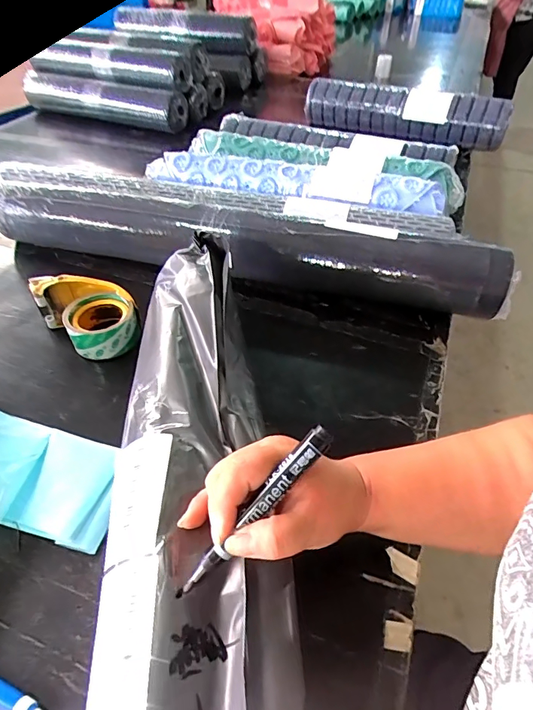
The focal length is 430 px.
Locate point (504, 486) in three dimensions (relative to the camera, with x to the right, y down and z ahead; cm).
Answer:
(17.9, 9.9, 32.4)

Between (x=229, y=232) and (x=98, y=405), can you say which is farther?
(x=229, y=232)

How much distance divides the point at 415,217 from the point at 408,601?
519mm

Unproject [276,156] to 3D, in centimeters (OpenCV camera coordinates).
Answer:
(2.0, -38.6, 83.8)

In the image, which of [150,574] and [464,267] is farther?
[464,267]

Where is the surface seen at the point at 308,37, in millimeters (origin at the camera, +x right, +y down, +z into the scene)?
(164, -1249, 1699)

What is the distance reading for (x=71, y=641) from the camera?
13.56 inches

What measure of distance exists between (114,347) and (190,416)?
0.704ft

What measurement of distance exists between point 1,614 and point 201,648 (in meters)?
0.205

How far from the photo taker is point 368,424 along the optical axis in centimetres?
49.1

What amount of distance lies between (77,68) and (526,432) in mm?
1427

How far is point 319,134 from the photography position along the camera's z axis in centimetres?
90.6

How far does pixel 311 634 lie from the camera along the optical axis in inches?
13.63

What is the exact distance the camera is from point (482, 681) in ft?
0.835

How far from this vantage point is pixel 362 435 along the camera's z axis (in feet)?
1.605

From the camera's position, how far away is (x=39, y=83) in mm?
1221

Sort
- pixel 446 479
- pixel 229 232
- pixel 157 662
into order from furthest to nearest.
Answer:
1. pixel 229 232
2. pixel 446 479
3. pixel 157 662

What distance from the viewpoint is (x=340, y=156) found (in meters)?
0.811

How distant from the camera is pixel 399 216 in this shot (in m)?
0.663

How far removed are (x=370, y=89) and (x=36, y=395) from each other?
3.527ft

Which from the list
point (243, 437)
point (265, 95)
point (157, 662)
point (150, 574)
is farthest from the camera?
point (265, 95)

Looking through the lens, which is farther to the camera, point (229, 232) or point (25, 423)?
point (229, 232)

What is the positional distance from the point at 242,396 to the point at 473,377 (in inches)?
56.93
